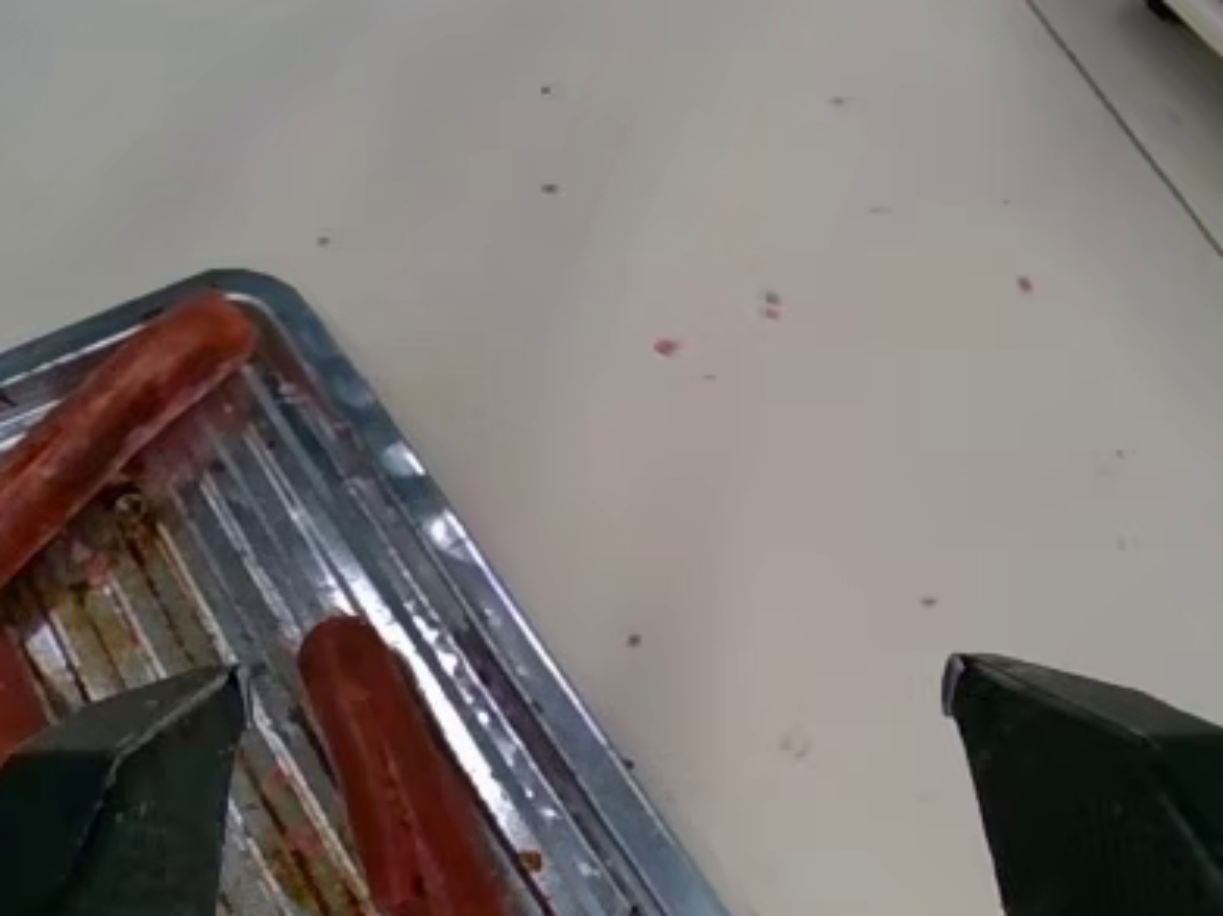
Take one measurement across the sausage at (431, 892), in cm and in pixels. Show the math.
True size: about 1.8 cm
Endpoints: (383, 912), (493, 868)
Apparent size = sqrt((493 - 383)^2 + (912 - 868)^2) = 118 px
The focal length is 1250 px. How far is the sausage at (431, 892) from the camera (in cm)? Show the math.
Distance from the camera = focal length * true size / apparent size = 1250 * 1.8 / 118 = 19.1 cm
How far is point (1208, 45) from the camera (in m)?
0.323
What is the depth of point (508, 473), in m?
0.248
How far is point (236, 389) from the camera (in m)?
0.243
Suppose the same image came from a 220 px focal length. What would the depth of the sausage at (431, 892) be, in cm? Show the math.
Distance from the camera = focal length * true size / apparent size = 220 * 1.8 / 118 = 3.4 cm
